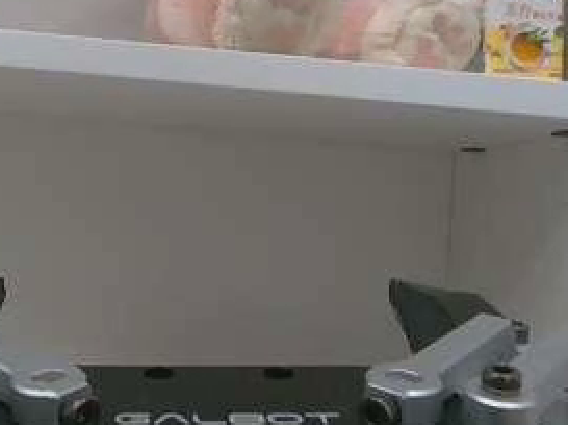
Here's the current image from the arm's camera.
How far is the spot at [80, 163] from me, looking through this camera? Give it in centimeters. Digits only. 58.9
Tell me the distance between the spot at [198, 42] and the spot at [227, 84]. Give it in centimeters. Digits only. 4.9
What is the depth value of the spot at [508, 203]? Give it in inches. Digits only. 21.0
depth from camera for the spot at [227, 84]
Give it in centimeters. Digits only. 37.6
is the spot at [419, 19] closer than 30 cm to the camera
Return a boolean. False
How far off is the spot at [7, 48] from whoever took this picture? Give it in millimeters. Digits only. 361
